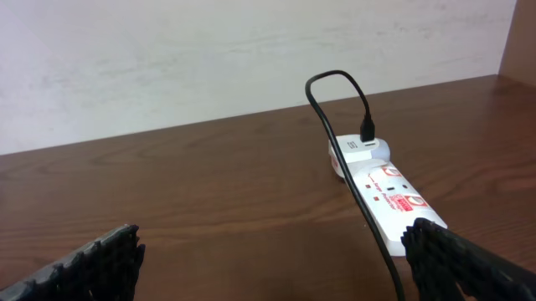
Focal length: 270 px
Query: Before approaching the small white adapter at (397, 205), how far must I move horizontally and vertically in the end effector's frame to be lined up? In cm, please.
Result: Right by 14.0 cm, down by 10.3 cm
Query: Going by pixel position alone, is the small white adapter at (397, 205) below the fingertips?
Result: No
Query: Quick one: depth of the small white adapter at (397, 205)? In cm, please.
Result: 28.9 cm
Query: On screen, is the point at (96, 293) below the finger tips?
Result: Yes
